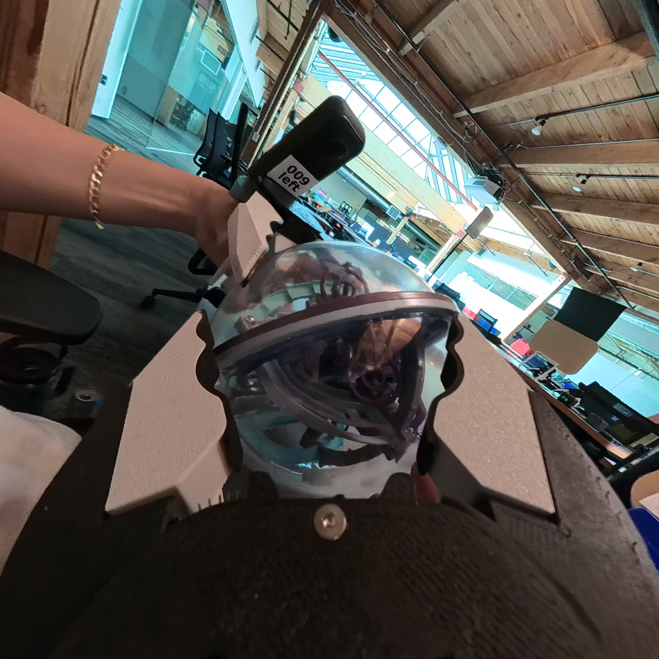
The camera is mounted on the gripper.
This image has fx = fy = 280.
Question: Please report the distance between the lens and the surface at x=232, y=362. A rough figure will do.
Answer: 12 centimeters.

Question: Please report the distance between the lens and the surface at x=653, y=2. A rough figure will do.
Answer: 177 centimeters.

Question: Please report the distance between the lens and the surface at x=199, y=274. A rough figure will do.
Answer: 122 centimeters.

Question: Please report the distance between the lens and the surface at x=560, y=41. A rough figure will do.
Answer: 281 centimeters.

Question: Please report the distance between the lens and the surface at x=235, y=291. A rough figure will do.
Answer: 15 centimeters.

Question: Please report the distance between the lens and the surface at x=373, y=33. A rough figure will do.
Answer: 396 centimeters.

